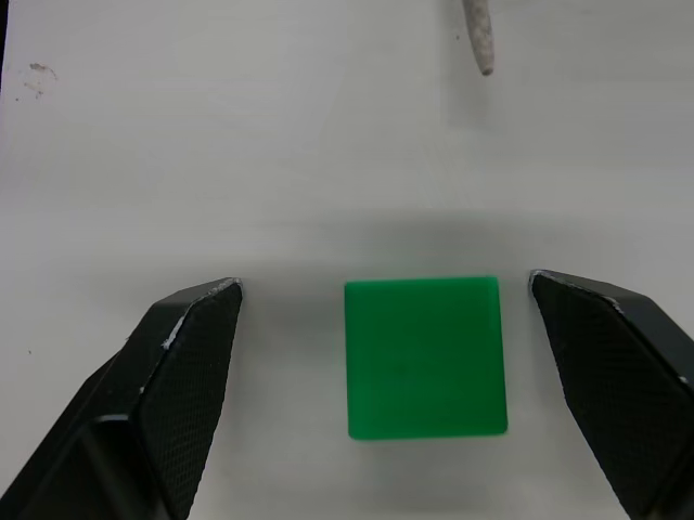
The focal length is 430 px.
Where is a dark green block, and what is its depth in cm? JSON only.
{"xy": [425, 352], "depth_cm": 8.2}
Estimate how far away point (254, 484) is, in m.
0.094
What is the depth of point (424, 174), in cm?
10.1
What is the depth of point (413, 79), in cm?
10.3
